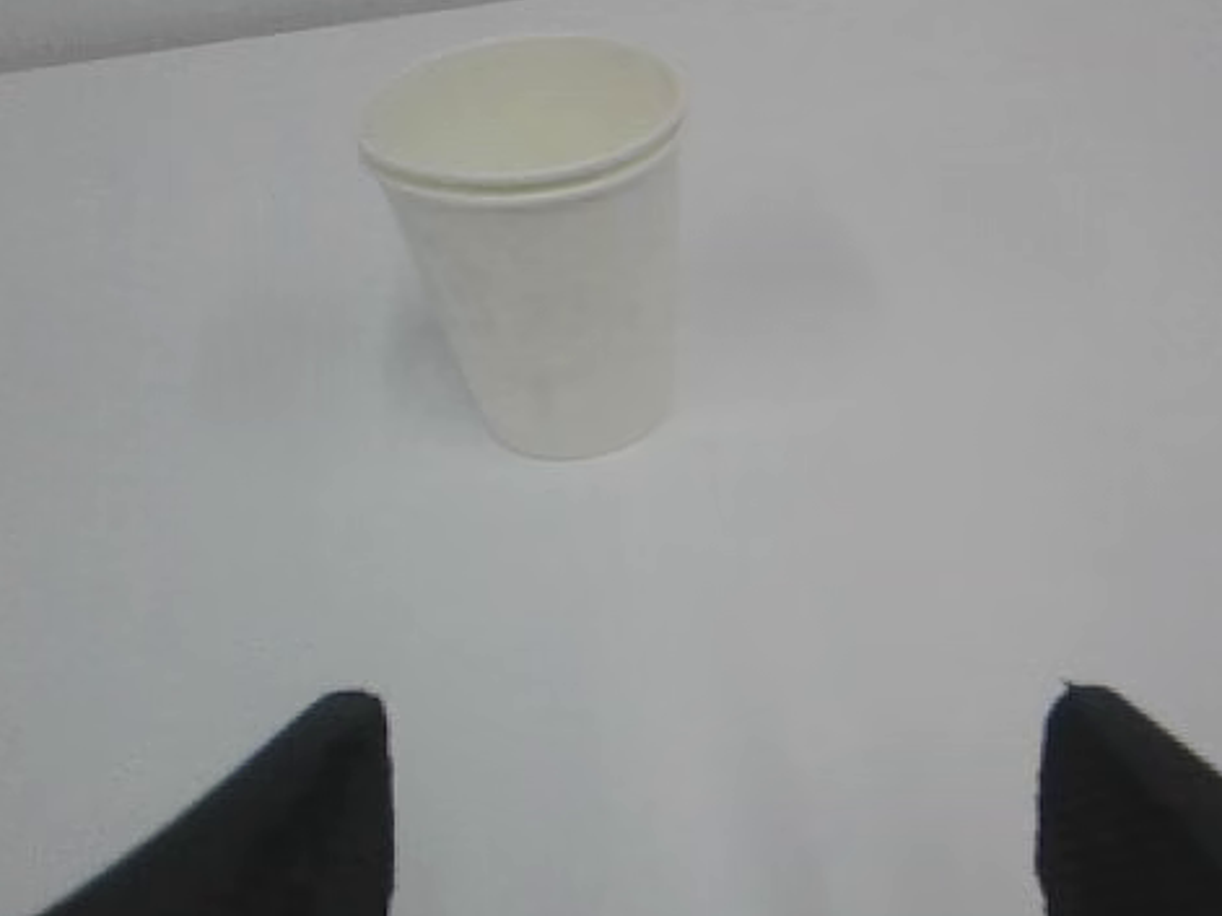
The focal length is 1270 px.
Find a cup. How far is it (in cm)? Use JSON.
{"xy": [527, 250], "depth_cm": 27.7}
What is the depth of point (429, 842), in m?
0.244
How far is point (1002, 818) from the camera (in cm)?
23.8
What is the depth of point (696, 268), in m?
0.383
